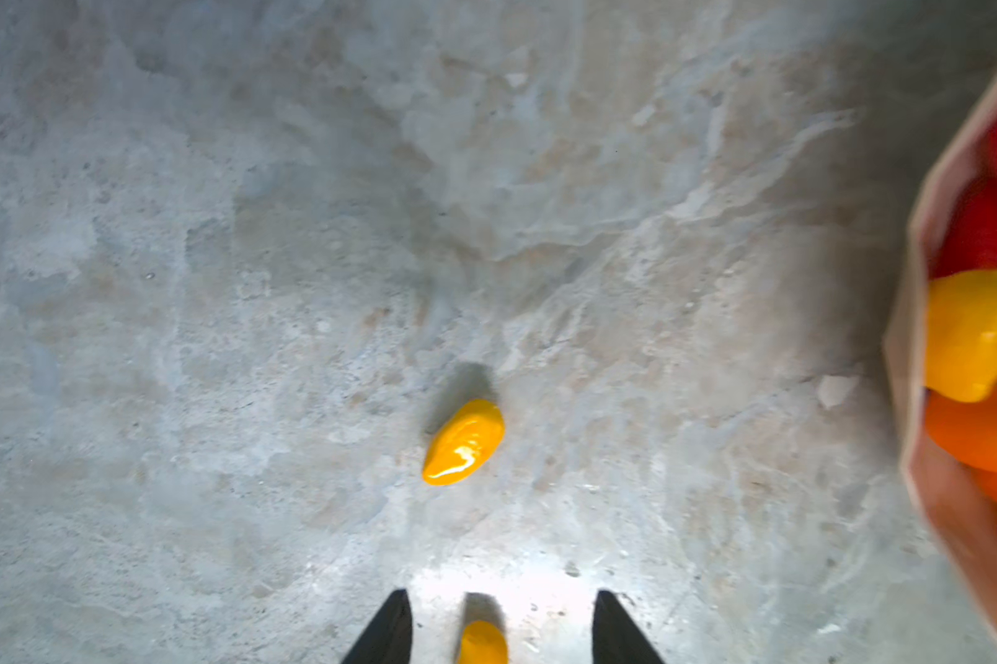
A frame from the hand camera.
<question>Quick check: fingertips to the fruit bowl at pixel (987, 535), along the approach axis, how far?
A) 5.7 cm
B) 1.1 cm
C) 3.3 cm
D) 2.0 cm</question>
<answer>A) 5.7 cm</answer>
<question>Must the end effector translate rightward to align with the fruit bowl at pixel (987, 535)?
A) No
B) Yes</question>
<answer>B) Yes</answer>
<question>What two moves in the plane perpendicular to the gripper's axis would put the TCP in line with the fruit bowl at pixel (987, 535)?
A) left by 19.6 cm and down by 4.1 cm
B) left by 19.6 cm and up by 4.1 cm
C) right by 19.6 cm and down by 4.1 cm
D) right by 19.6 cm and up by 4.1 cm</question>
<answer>C) right by 19.6 cm and down by 4.1 cm</answer>
